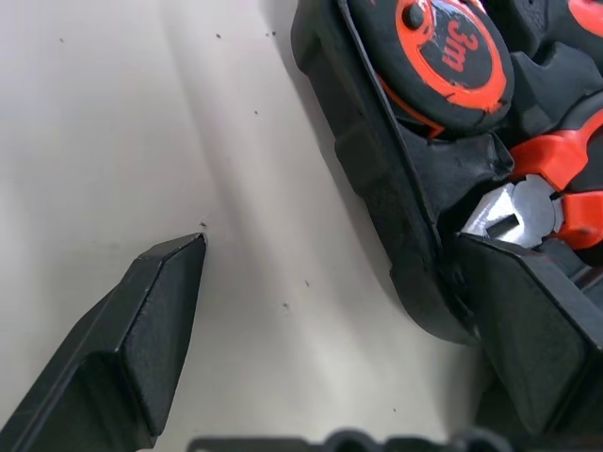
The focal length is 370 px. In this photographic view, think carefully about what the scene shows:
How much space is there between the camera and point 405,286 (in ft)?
0.356

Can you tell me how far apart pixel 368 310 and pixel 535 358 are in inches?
2.01

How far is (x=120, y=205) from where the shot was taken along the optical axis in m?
0.094

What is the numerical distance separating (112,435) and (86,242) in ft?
0.150

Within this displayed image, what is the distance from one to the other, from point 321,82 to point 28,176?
0.267 feet

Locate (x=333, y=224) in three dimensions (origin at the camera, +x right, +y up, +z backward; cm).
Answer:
(1.0, 0.1, -11.5)

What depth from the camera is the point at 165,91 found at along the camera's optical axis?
0.343 ft

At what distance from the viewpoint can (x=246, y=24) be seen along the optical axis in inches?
4.61

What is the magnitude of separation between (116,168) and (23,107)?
0.026 m

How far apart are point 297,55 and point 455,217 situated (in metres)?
0.069

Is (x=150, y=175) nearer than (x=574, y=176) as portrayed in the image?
Yes

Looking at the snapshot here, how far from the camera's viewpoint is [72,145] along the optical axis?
93 millimetres

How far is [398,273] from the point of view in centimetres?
11.1

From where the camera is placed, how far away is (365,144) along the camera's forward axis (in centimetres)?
10.4

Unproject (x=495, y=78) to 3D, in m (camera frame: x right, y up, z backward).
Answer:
(0.059, 0.046, -0.112)

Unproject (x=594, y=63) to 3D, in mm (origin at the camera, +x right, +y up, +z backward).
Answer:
(109, 62, -137)

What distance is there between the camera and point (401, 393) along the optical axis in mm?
114

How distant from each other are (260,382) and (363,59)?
0.089 m

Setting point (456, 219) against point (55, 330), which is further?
point (456, 219)

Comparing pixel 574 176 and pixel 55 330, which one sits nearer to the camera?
pixel 55 330

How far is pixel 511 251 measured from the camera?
0.078 m
